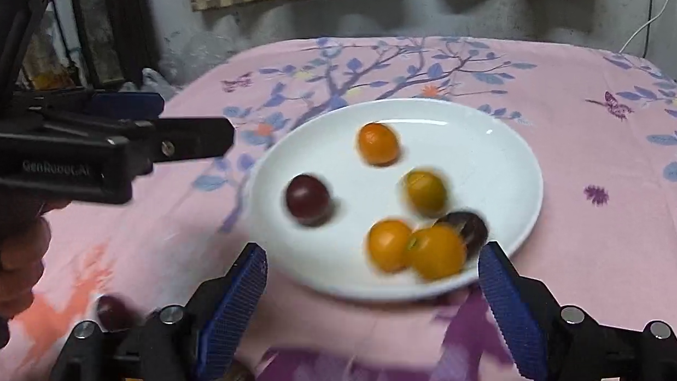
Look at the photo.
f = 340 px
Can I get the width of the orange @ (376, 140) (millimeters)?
41
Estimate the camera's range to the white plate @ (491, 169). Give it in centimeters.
29.9
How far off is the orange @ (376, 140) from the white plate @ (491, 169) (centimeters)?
11.2
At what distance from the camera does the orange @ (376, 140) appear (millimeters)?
320
